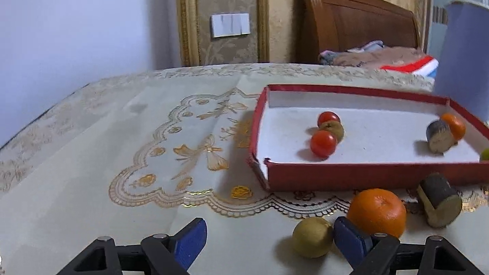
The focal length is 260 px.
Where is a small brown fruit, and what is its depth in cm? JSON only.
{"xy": [333, 129], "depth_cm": 26.6}
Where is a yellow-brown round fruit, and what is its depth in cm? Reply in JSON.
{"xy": [312, 237], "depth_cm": 15.1}
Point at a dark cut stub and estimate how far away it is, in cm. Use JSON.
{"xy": [439, 136], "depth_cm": 25.2}
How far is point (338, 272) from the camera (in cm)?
15.0
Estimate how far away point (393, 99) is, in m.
0.359
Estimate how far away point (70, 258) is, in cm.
14.3
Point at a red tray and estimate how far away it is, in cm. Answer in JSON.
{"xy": [392, 173], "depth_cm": 19.8}
